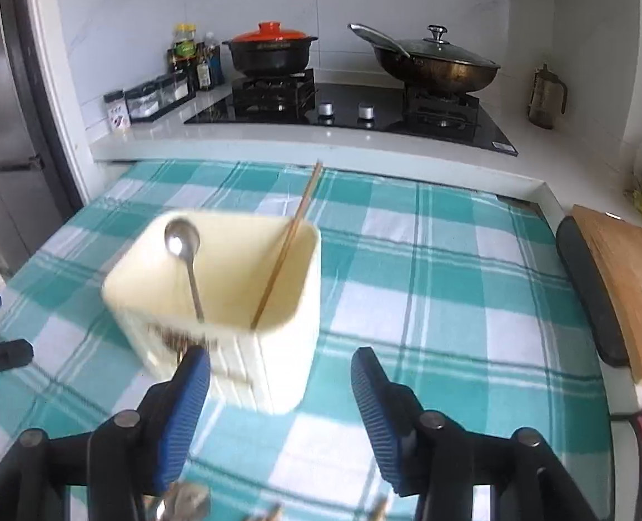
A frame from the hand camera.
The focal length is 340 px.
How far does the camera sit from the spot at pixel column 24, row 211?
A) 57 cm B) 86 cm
B) 86 cm
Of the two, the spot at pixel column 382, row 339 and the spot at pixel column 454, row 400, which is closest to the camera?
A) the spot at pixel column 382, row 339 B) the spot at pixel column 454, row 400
B) the spot at pixel column 454, row 400
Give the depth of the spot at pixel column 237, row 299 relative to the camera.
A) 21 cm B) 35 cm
B) 35 cm
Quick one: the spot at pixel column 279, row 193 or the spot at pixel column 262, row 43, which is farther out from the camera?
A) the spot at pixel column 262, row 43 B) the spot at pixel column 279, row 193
A) the spot at pixel column 262, row 43
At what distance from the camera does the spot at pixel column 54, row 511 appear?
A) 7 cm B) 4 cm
B) 4 cm
